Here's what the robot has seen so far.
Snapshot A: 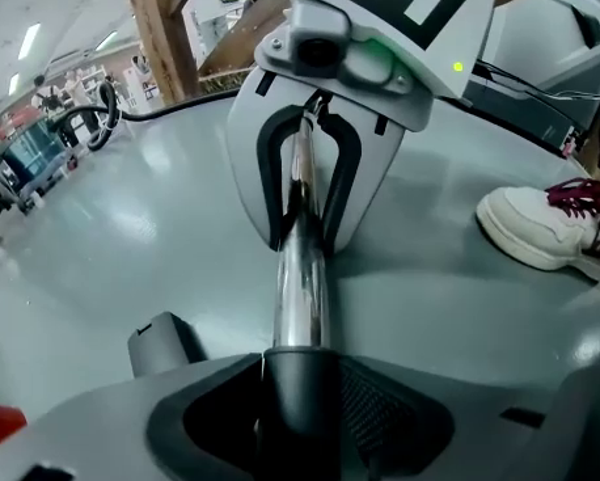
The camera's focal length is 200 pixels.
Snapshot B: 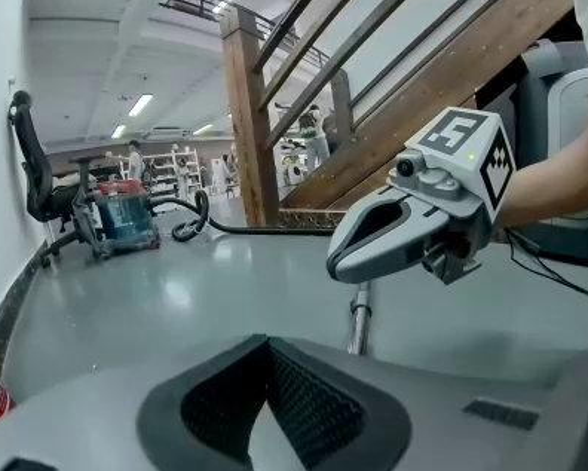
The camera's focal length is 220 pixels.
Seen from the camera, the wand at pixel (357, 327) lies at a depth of 44.6 centimetres.
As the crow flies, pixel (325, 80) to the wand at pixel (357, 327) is 100.2 centimetres.
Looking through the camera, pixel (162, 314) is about 54.5 centimetres away.
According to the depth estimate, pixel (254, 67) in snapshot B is 105.0 centimetres from the camera.
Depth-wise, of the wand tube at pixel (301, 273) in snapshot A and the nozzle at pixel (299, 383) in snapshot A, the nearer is the nozzle.
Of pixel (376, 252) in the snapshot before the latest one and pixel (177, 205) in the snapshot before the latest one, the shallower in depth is pixel (376, 252) in the snapshot before the latest one.
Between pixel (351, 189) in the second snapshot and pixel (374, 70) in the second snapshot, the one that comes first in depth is pixel (351, 189) in the second snapshot.
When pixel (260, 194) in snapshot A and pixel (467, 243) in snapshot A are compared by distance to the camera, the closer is pixel (260, 194) in snapshot A.
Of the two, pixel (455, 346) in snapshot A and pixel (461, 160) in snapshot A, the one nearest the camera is pixel (455, 346) in snapshot A.
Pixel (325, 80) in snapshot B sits 90.0 centimetres from the camera.
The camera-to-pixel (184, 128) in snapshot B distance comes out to 485.6 centimetres.
